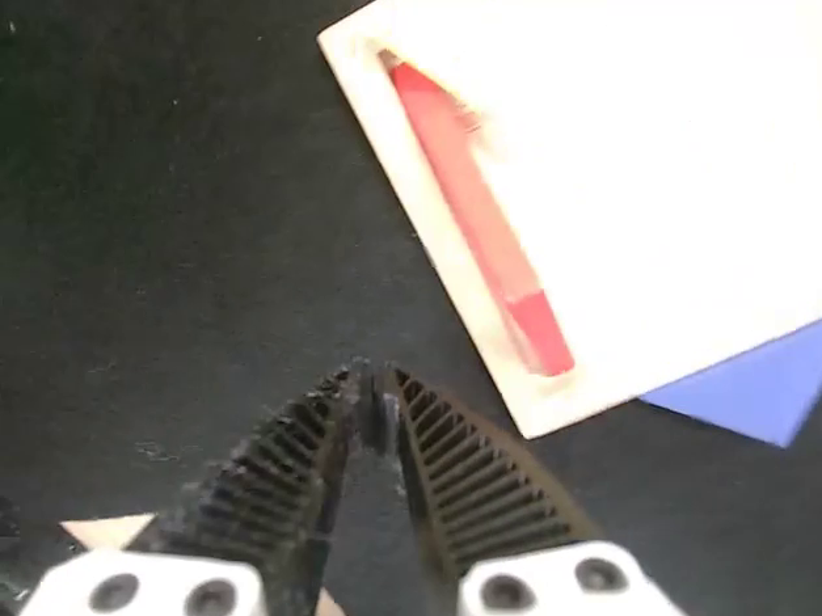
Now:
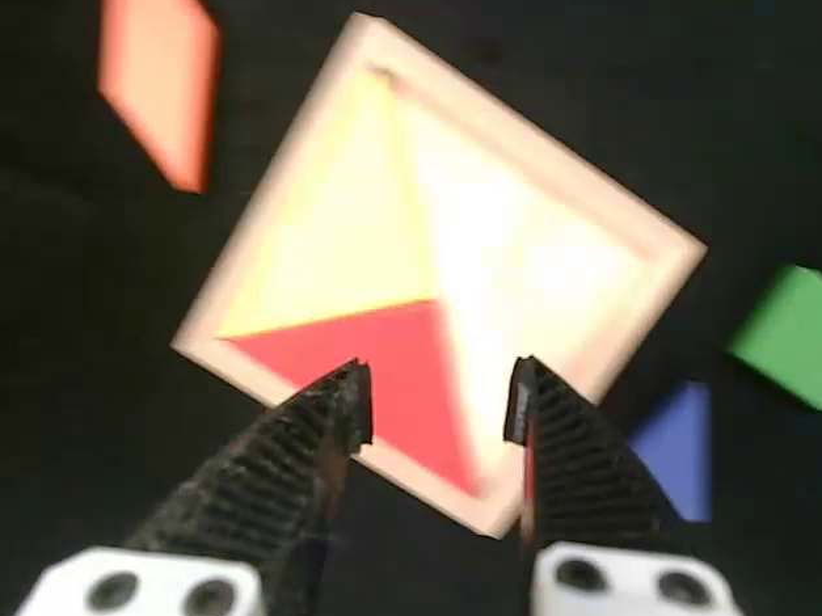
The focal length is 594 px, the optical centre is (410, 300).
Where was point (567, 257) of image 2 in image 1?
[749, 87]
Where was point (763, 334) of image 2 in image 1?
out of view
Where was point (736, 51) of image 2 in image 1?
out of view
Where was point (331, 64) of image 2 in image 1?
out of view
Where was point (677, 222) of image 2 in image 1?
out of view
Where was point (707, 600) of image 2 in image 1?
on the gripper
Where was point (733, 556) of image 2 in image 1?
[788, 491]
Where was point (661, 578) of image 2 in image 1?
on the gripper
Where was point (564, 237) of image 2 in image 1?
[756, 59]
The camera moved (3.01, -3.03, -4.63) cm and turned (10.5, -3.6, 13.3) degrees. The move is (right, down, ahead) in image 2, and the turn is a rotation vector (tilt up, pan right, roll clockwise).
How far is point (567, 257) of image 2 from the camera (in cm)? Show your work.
Match in image 1: (749, 87)
Lens distortion: small
Corrected for the turn = (749, 87) rotated by (-10.5, 3.6, -13.3) degrees = (733, 124)
Disparity in x = 733 − 567 = 166 px
Pixels from centre = 733 − 410 = 323 px
Depth = (focal length × move right − pixels from centre × move ahead) ÷ disparity = (594 × 3.01 − 323 × (-4.63)) ÷ 166 = (1787.94 − (-1495.49)) ÷ 166 = 3283.43 ÷ 166 = 19.8 cm
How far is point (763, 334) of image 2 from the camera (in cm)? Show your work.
Match in image 1: out of view, so can't triangulate
Depth ≈ 19.4 cm
